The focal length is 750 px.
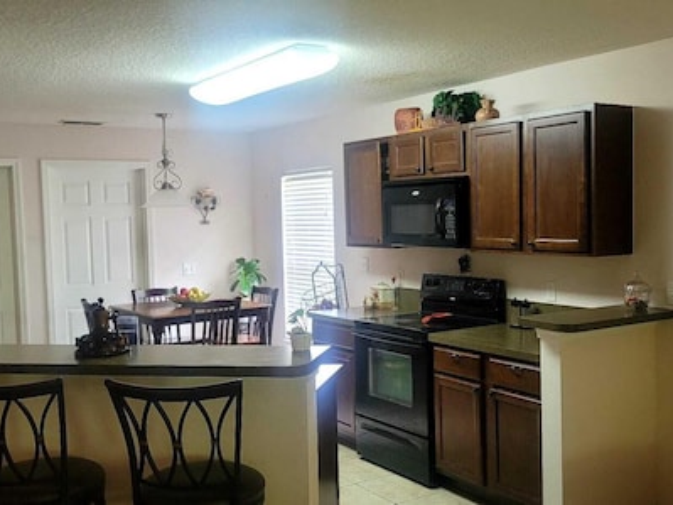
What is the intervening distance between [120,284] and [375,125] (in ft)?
9.48

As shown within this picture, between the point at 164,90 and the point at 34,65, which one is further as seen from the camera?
the point at 164,90

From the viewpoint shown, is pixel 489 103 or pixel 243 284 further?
pixel 243 284

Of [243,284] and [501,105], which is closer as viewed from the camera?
[501,105]

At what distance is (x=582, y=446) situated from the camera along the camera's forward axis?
3511 mm

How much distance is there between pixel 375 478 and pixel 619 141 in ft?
7.80

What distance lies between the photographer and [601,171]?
3.64 metres

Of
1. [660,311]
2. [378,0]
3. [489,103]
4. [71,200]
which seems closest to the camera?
[378,0]

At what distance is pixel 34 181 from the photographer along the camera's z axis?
637 cm

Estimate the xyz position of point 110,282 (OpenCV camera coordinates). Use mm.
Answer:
(-2054, 276, 6830)

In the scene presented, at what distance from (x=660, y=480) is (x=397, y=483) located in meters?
1.44

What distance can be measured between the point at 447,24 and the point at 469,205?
4.49 ft

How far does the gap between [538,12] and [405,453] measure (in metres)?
2.61

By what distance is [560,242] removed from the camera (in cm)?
377

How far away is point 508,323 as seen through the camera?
4.50 m

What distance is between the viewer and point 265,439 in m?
2.90

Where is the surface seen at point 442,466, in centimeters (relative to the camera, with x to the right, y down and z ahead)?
(60, 121, 422)

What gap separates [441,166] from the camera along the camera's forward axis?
4.50 m

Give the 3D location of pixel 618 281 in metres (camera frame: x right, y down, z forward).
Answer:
(1.49, 0.15, 3.92)

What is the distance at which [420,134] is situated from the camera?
15.2 feet

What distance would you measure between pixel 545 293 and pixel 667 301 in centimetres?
76

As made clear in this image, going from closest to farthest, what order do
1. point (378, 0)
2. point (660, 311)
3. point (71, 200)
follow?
point (378, 0) < point (660, 311) < point (71, 200)

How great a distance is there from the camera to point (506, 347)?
3.78 m
